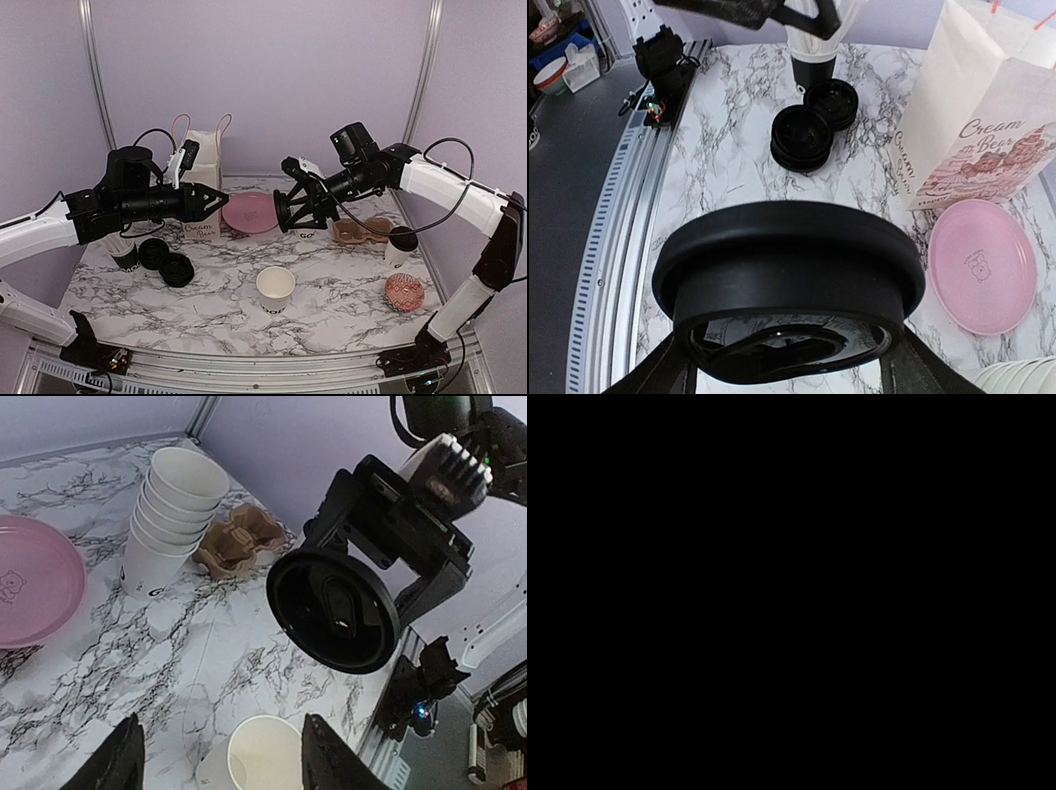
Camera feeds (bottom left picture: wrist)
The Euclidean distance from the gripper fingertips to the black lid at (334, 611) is 12.9 centimetres.
